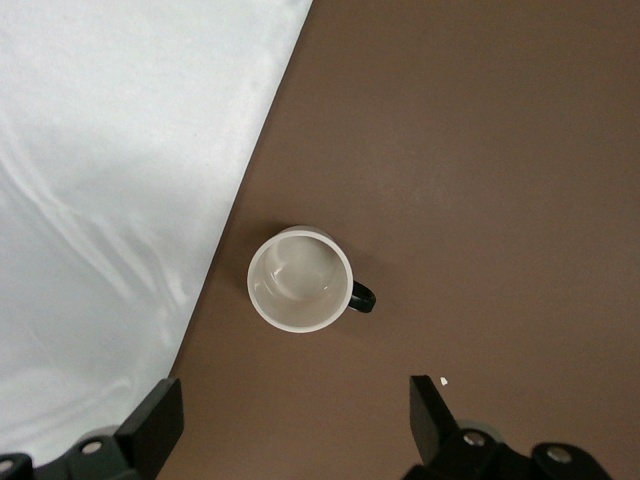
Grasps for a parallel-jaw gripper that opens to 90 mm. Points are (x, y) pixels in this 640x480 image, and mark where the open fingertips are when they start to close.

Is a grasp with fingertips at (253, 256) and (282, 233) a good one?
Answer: No

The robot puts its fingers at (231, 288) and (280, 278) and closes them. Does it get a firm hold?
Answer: Yes

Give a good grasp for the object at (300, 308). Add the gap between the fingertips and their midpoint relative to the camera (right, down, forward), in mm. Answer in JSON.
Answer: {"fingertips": [[251, 322], [294, 292]], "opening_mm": 53, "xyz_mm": [-48, 65, 378]}

